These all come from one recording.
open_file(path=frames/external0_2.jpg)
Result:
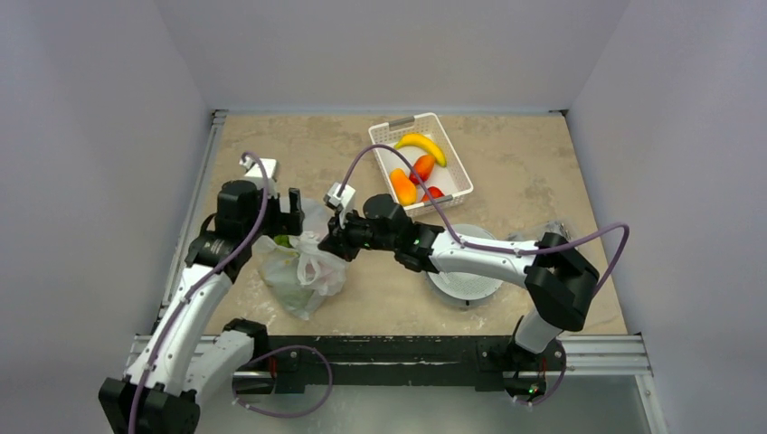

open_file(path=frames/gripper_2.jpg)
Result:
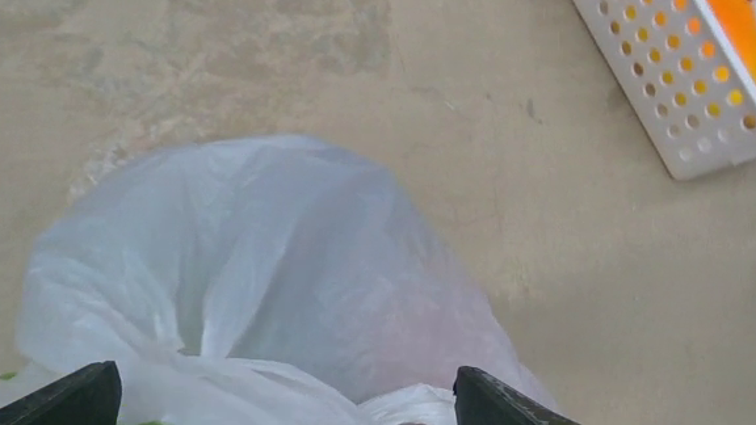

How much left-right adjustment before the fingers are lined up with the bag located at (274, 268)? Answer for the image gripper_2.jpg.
8mm to the left
